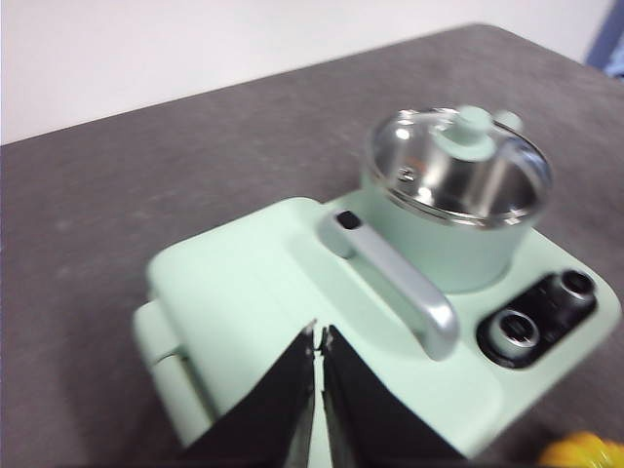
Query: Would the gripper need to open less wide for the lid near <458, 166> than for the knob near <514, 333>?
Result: no
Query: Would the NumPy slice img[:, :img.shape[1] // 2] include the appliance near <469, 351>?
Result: no
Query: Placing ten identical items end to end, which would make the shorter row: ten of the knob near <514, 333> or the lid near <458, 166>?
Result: the knob
